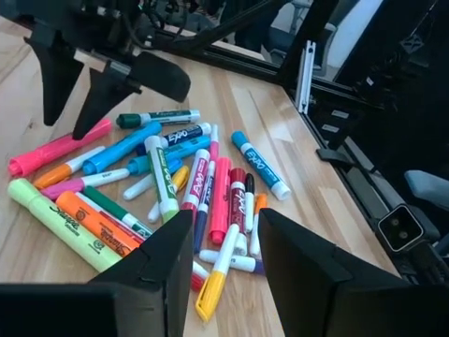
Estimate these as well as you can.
Operator: Hit the pink marker near 94,181 from its left side, as seen in the image: would it move toward the picture's middle?
Robot: yes
Operator: If this photo were mirrored by mistake, on which side of the pale green marker near 163,179 would the pink marker near 94,181 appear, left or right?
Robot: right
Operator: If the next step is grabbing the pale green marker near 163,179, which way, left or right in the camera image, should the gripper head?
Robot: left
